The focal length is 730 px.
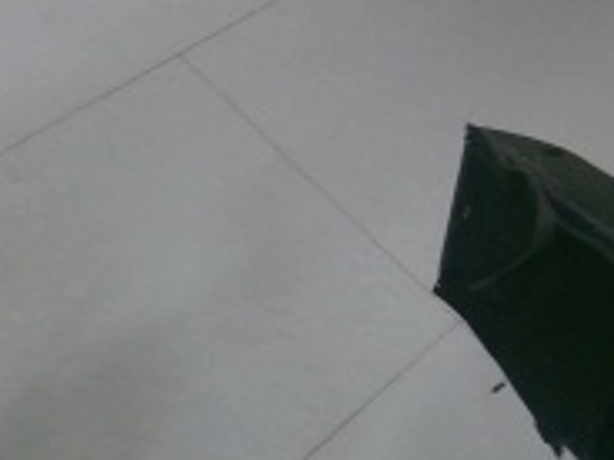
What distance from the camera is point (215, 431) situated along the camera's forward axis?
136mm

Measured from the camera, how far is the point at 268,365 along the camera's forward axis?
14.5 cm

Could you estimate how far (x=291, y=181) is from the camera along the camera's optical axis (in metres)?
0.170

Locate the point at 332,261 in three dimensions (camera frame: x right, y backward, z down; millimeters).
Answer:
(5, -161, 7)

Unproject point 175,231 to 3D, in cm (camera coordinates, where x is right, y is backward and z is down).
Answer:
(-2.9, -15.6, 0.0)

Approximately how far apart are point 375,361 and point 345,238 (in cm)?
2.9

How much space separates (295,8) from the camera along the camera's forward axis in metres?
0.200

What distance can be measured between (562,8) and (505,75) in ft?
0.114

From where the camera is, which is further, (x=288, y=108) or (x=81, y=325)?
(x=288, y=108)

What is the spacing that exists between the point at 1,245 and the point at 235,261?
5.0 centimetres

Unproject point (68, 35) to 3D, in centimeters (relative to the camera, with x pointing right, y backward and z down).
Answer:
(-6.1, -17.8, -5.0)

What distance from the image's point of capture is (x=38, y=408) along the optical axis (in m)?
0.129

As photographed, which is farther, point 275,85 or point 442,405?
point 275,85

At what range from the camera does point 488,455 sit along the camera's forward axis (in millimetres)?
147

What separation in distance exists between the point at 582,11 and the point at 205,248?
0.441 ft

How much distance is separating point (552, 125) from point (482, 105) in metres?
0.017

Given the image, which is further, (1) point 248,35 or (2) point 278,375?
(1) point 248,35

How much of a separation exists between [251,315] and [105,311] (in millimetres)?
30

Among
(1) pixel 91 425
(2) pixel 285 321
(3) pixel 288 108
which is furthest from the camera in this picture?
(3) pixel 288 108

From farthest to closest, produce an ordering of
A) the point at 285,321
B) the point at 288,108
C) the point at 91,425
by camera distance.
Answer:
the point at 288,108, the point at 285,321, the point at 91,425

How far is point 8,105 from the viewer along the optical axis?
6.40 inches

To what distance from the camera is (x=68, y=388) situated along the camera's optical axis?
132 millimetres

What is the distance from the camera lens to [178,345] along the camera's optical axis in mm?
143
